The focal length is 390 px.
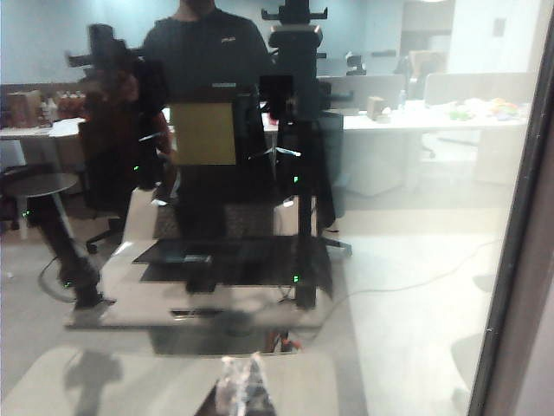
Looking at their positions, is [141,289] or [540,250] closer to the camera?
[540,250]

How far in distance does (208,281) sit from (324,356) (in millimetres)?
419

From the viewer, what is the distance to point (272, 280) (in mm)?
1198

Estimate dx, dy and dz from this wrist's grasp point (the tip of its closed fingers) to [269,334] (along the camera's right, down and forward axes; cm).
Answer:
(-2.3, 29.6, 93.5)

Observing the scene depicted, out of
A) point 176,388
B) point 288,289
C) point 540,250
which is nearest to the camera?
point 540,250

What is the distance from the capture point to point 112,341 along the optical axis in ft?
3.37

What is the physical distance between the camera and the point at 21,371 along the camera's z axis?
36.78 inches

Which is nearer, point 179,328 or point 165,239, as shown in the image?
point 179,328

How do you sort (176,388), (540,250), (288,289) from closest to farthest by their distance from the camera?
(540,250) < (176,388) < (288,289)

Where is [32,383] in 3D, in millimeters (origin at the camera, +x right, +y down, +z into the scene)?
(-571, 404, 899)

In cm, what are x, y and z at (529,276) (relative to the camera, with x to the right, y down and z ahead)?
(20.1, 5.7, 32.1)

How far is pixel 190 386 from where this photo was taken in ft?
2.92

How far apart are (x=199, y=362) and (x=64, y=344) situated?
367 mm

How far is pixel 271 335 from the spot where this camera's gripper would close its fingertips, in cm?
97.9

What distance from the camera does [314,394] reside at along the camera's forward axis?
865 mm

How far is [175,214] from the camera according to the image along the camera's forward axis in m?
1.47

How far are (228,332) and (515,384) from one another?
0.80m

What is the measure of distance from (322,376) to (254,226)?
0.65 m

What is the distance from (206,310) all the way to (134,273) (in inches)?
12.62

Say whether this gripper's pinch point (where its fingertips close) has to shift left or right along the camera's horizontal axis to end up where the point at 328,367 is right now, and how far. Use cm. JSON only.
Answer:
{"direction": "right", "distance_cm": 11.9}

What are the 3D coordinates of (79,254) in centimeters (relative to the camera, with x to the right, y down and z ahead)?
(-54.5, 12.8, 106.3)

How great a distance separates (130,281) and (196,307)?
0.26 metres

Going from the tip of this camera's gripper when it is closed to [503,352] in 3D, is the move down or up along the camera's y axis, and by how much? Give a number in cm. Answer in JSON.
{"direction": "down", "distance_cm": 9.6}

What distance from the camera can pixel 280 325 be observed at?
1.03 m

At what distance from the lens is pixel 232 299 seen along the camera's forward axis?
112.9 centimetres

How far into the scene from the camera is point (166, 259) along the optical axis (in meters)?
1.27
